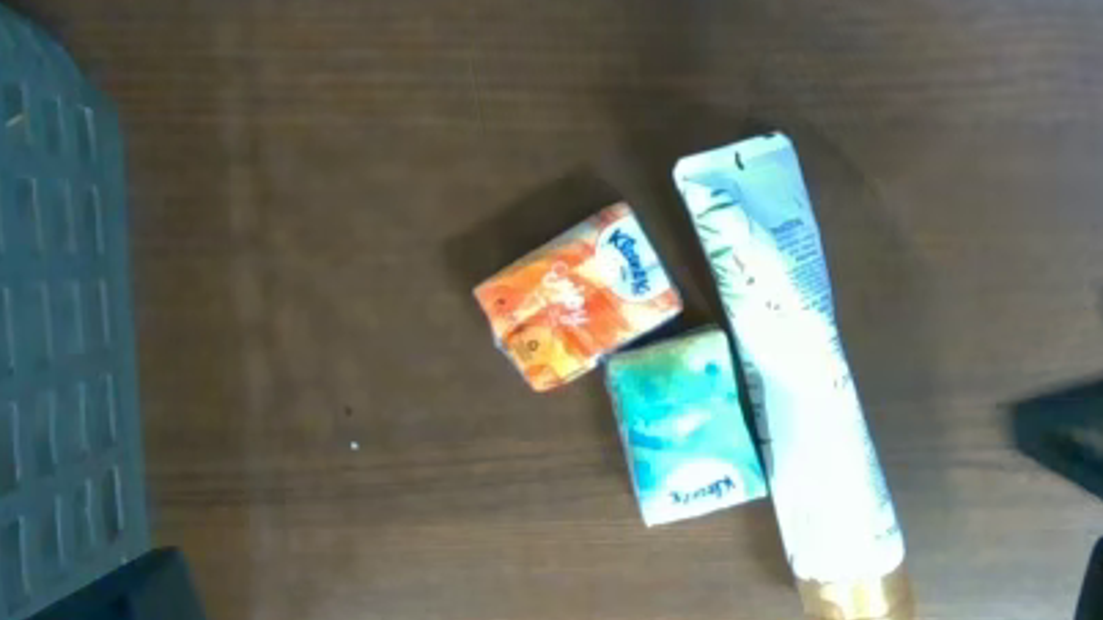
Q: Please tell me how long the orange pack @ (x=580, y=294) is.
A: The estimated length of the orange pack @ (x=580, y=294) is 3.0 in.
